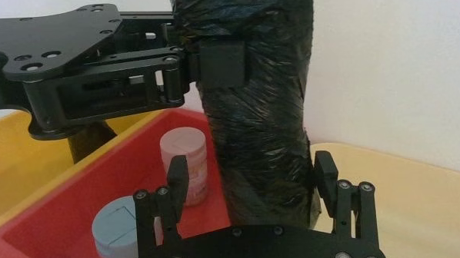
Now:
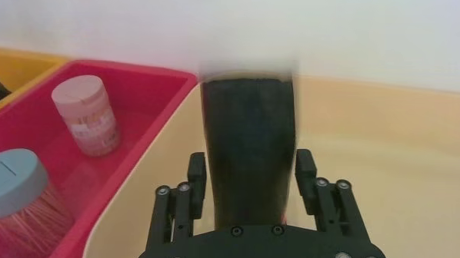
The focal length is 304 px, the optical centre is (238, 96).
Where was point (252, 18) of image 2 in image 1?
[360, 96]
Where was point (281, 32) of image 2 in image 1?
[388, 113]
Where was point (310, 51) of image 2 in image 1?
[417, 135]
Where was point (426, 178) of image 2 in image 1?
out of view
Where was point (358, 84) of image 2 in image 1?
out of view
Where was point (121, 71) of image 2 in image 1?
hidden
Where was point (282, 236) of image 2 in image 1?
on the gripper
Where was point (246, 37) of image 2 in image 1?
[350, 112]
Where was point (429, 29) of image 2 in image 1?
out of view
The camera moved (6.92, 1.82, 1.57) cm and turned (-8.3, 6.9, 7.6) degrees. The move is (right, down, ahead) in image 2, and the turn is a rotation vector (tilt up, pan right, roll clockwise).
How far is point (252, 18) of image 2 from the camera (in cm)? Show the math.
In image 1: (360, 96)
Lens distortion: small
With the camera's turn undone = (360, 96) rotated by (8.3, -6.9, -7.6) degrees = (317, 39)
Parallax in x = 317 − 252 = 65 px
Pixels from centre = 317 − 238 = 79 px
Depth = (focal length × move right − pixels from centre × move ahead) ÷ parallax = (304 × 6.92 − 79 × 1.57) ÷ 65 = (2103.68 − 124.03) ÷ 65 = 1979.65 ÷ 65 = 30.5 cm
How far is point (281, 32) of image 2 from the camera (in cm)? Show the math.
In image 1: (388, 113)
Lens distortion: small
With the camera's turn undone = (388, 113) rotated by (8.3, -6.9, -7.6) degrees = (344, 52)
Parallax in x = 344 − 281 = 63 px
Pixels from centre = 344 − 238 = 106 px
Depth = (focal length × move right − pixels from centre × move ahead) ÷ parallax = (304 × 6.92 − 106 × 1.57) ÷ 63 = (2103.68 − 166.42) ÷ 63 = 1937.26 ÷ 63 = 30.8 cm
